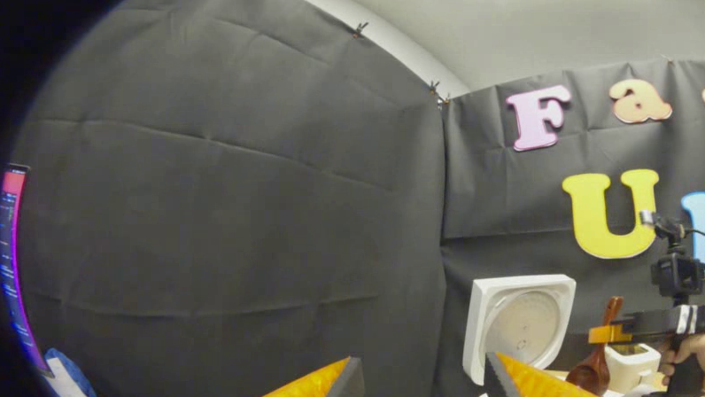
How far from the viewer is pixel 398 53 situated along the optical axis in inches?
92.48

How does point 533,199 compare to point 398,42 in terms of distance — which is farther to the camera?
point 398,42

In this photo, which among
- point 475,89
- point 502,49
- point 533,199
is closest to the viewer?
point 533,199

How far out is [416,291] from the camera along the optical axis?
3.359ft

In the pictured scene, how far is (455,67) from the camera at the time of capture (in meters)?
2.874

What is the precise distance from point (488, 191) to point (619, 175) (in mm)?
557

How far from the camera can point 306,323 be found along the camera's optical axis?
673 mm

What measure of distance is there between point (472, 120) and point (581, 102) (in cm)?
56.1

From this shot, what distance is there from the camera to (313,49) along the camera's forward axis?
850 millimetres

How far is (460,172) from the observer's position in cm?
123.6

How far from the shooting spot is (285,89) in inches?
29.76

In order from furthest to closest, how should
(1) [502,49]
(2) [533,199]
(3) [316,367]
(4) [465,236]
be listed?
(1) [502,49], (4) [465,236], (2) [533,199], (3) [316,367]

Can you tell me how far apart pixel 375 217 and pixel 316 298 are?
1.211 feet

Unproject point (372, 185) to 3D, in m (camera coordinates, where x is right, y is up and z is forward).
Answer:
(0.067, 0.050, 0.965)

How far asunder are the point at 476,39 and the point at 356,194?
2.575 metres

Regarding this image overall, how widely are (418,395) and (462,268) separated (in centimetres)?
66.4

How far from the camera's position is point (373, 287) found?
873mm

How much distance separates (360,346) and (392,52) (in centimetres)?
255.5

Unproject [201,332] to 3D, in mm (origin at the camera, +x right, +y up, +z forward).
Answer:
(-350, -300, 487)

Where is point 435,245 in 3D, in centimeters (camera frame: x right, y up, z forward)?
(35.9, -23.0, 117.9)

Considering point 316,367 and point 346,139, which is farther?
point 346,139

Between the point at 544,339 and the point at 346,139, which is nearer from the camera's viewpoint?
the point at 544,339

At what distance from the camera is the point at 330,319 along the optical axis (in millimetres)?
728
